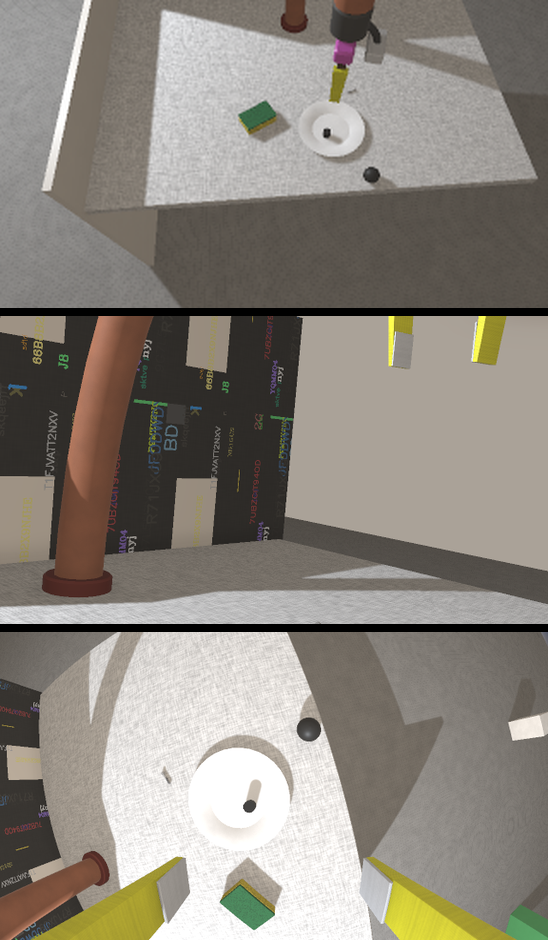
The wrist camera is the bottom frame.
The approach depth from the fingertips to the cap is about 27.2 cm.
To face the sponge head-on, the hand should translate 5.1 cm to the left and 19.1 cm down.
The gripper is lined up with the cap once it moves 4.3 cm to the left and 0.0 cm up.
